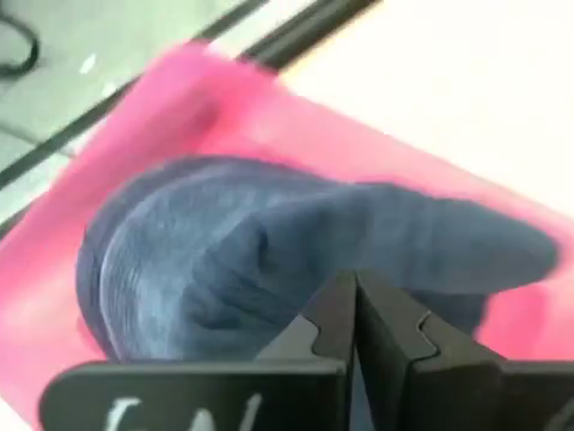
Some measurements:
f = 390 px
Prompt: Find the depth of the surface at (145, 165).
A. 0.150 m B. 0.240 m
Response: B

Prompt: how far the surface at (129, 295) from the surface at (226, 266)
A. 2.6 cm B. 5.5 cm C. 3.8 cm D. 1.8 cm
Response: B

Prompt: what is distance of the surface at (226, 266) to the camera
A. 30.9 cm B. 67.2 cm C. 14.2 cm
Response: C

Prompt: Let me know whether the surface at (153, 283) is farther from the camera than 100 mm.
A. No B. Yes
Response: B

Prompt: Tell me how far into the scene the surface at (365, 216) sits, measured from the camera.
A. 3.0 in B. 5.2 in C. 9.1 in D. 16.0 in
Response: B

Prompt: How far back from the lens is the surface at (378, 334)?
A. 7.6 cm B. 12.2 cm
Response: A

